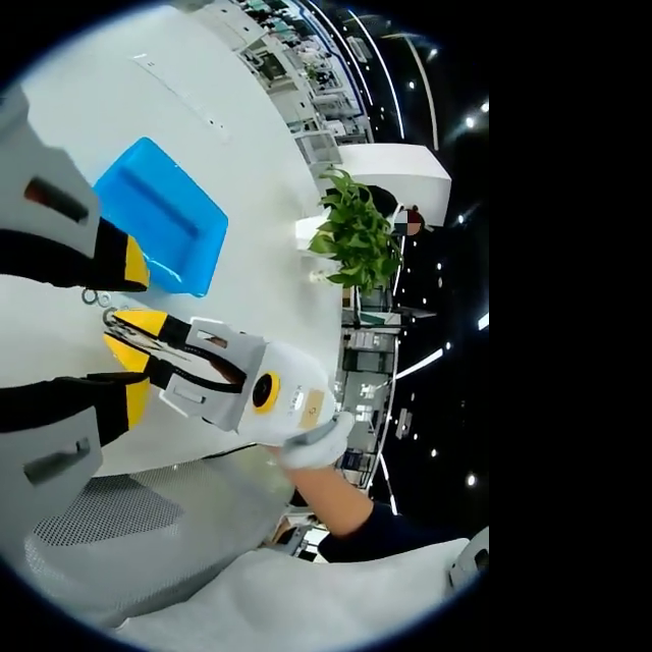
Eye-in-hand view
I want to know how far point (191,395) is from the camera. 16.1 centimetres
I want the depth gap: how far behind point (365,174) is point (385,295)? 281.8 centimetres
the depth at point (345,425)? 12.7 centimetres
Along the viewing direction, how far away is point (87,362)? 17.0 centimetres
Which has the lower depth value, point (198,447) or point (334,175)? point (198,447)
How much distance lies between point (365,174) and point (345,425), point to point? 328.9 centimetres
